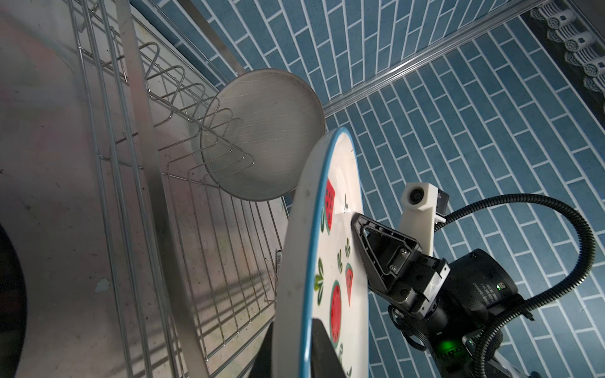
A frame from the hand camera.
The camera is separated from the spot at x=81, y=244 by 18 centimetres.
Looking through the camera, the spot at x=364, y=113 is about 73 centimetres away.
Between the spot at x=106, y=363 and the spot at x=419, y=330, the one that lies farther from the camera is the spot at x=419, y=330.
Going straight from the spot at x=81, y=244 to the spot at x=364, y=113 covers 77 centimetres.
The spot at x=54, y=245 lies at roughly 16 centimetres from the camera.
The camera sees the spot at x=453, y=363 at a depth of 24 centimetres.
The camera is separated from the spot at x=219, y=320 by 27 centimetres.
